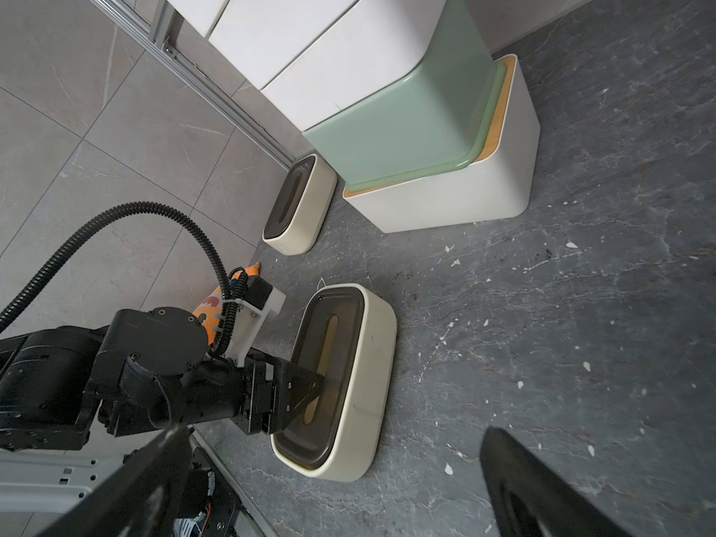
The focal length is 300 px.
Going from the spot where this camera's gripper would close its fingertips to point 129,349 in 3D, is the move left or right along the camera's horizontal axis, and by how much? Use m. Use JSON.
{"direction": "left", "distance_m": 0.162}

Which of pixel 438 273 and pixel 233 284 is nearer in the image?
pixel 233 284

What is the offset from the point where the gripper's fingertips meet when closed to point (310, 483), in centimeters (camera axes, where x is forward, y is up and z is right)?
(27.7, -20.0, -5.5)

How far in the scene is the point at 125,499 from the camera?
0.063 m

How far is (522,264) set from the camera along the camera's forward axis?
0.316 m

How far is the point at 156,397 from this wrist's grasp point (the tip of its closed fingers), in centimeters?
18.6

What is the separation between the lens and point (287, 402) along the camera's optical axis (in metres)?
0.304

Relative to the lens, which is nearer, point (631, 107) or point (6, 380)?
point (6, 380)

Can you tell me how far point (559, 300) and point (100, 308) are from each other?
2.692 ft

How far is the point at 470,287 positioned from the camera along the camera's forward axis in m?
0.343

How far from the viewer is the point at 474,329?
320 millimetres

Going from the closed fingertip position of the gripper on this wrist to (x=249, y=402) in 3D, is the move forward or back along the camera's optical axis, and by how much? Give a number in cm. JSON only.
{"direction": "forward", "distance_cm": 18.4}

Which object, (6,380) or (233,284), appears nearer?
(6,380)

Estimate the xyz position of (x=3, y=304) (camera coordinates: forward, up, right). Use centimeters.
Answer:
(52.4, -6.3, -66.7)

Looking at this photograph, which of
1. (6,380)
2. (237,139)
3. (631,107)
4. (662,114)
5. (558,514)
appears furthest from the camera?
(237,139)

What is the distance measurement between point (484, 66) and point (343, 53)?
14.8cm

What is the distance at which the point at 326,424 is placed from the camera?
0.306 m

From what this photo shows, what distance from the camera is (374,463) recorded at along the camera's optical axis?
0.331m

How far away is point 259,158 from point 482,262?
0.763 meters

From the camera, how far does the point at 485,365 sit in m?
0.300

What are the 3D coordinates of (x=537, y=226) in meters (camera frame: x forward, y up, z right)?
(0.324, 0.041, 0.184)

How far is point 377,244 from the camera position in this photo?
479mm

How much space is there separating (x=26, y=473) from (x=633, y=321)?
0.641 metres

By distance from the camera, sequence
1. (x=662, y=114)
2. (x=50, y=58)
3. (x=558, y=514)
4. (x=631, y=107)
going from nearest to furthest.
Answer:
(x=558, y=514), (x=662, y=114), (x=631, y=107), (x=50, y=58)

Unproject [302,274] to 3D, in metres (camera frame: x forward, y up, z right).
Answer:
(0.588, -0.012, -0.111)

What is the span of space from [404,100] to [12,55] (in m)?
0.803

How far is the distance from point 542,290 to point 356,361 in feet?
0.624
